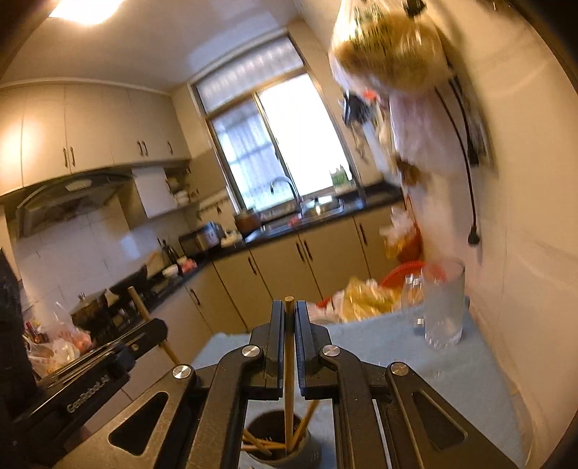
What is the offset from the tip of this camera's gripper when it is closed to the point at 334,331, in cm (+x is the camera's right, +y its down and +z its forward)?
(11.6, 15.8, 35.7)

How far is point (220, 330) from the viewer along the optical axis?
151.9cm

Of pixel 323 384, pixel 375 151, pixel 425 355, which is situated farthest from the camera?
pixel 375 151

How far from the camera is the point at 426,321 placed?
0.330 metres

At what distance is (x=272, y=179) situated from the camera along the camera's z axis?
6.594ft

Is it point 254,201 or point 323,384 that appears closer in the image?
point 323,384

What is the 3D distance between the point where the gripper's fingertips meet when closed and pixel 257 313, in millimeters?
1690

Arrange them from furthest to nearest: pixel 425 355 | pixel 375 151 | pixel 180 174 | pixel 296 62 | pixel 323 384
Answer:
pixel 180 174 → pixel 296 62 → pixel 375 151 → pixel 425 355 → pixel 323 384

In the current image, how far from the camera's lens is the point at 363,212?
1252mm

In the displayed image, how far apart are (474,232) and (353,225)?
35.72 inches

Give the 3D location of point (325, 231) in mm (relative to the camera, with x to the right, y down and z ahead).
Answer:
(254, -107, 1356)

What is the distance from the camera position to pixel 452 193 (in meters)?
0.500

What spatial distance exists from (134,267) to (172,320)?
0.696m

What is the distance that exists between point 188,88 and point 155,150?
2.909 ft

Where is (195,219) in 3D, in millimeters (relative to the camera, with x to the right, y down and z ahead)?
(-928, -302, 2178)

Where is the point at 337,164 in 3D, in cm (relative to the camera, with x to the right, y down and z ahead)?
(46.1, -72.8, 178.5)

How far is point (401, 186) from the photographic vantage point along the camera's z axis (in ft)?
3.720

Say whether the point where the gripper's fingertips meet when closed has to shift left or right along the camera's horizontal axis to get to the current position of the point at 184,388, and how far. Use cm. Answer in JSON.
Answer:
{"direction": "left", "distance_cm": 3.2}

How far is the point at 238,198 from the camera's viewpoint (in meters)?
2.106

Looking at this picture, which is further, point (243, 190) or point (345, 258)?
point (243, 190)

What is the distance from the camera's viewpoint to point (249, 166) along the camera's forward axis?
2.026 meters

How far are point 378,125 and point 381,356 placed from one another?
38.13 inches

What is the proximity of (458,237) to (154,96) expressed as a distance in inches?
99.80

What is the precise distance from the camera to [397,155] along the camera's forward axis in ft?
2.248

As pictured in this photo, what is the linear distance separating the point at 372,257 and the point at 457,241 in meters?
0.777

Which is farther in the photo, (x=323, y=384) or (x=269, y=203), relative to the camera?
(x=269, y=203)

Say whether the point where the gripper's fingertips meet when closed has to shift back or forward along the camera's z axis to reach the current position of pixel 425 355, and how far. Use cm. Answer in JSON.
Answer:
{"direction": "forward", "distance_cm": 17.7}
